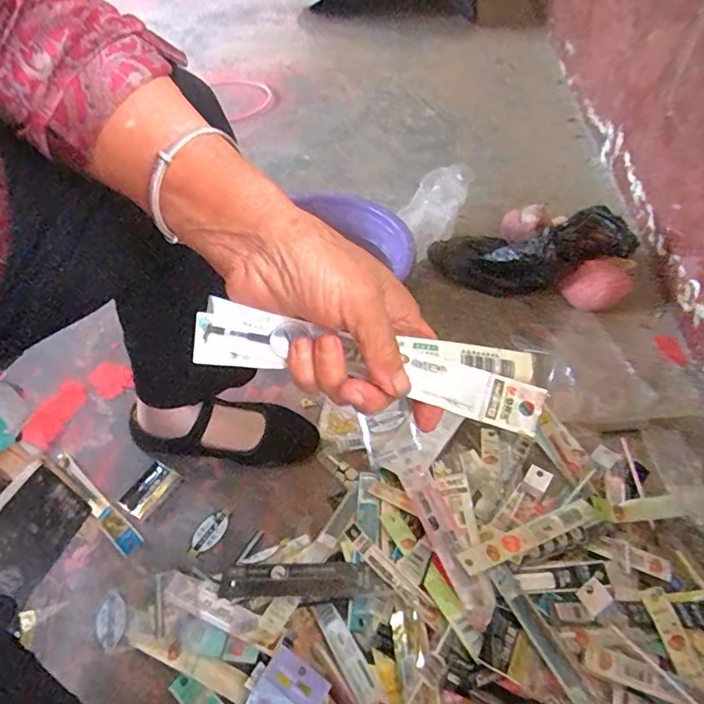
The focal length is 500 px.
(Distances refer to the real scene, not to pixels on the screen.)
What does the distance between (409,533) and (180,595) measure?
0.25m

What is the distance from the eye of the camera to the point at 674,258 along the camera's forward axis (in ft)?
2.73

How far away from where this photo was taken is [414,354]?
10.25 inches

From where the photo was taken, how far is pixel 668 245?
0.86 meters

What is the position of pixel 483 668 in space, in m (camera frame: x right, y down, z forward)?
(0.117, 0.282, 0.448)

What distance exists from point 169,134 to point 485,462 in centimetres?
52.3

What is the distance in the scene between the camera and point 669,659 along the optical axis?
0.47 meters

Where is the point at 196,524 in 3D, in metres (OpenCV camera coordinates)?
(-0.180, 0.200, 0.585)

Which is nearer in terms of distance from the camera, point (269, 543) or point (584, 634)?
point (584, 634)

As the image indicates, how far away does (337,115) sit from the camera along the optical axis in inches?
50.06

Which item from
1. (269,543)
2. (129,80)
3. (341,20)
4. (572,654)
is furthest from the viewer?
(341,20)

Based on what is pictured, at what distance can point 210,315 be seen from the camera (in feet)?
0.84

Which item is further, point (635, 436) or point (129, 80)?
point (635, 436)

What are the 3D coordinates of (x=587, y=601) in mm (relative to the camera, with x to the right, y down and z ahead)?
(230, 244, 491)

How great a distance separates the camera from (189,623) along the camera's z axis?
0.51m

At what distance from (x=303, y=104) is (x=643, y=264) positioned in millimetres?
936

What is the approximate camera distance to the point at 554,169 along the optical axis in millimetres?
1168

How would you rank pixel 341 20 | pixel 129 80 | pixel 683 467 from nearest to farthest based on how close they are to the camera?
pixel 129 80 < pixel 683 467 < pixel 341 20

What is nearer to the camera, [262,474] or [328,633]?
[328,633]

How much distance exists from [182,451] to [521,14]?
2.13 meters

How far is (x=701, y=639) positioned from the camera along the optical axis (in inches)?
19.39

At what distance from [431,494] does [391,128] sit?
972mm

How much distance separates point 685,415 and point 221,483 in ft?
1.96
